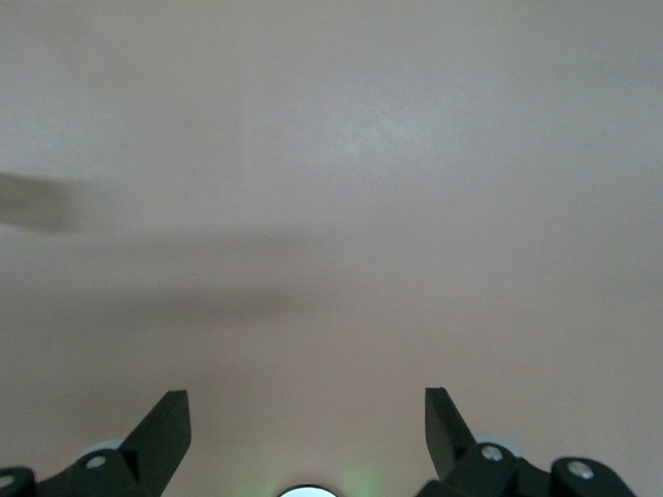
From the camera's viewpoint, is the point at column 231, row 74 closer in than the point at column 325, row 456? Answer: yes
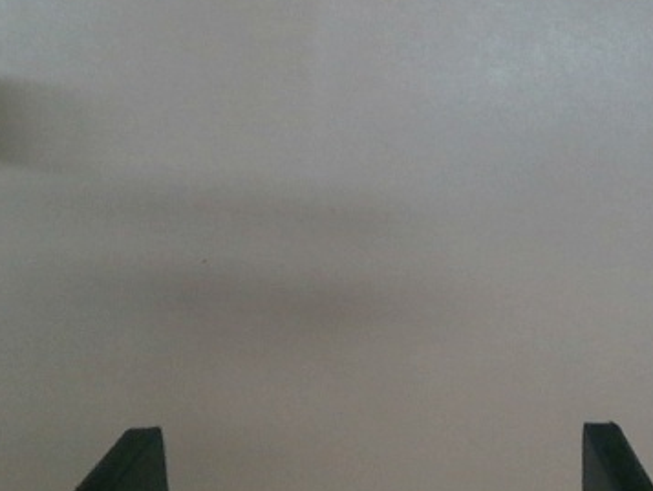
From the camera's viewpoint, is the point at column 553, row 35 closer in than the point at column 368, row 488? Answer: yes
